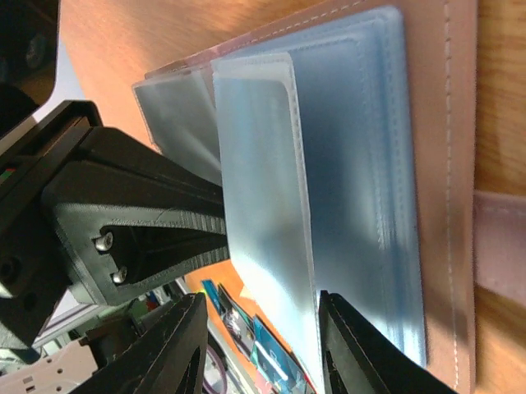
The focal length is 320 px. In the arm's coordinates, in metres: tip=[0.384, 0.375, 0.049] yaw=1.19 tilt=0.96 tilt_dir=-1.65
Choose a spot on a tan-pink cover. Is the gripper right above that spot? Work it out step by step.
Tan-pink cover: pixel (440, 28)
Going straight down, the gripper lands at: (289, 291)
Offset right in the picture ~ 0.009 m
Offset up in the picture ~ 0.074 m
Picture right, in the arm's axes = (cos(yaw), sin(yaw)) = (cos(1.19), sin(1.19)) = (0.372, 0.928)
Picture up, in the arm's axes = (-sin(yaw), cos(yaw)) = (-0.928, 0.372)
Move = offset right * picture right + offset up * picture up = 0.009 * (0.372, 0.928) + 0.074 * (-0.928, 0.372) = (-0.065, 0.036) m
Target = tip + move = (0.384, 0.375) + (-0.065, 0.036) = (0.319, 0.411) m
Distance to move = sqrt((-0.065)**2 + 0.036**2) = 0.074 m
Lined up (within 0.02 m)? 0.074 >= 0.02, so no
